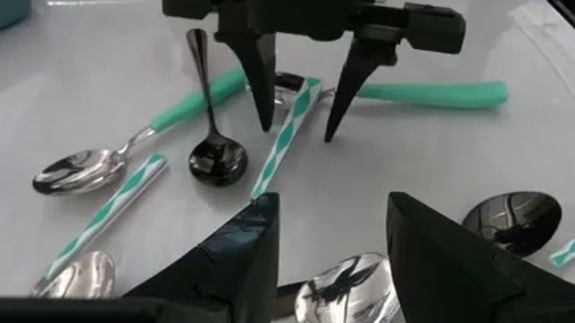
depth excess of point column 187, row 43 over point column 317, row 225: 137 mm
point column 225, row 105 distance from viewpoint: 334 mm
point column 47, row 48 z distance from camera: 401 mm
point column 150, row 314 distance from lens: 36 mm
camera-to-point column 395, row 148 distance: 296 mm
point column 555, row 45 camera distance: 367 mm
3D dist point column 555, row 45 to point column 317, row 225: 280 mm
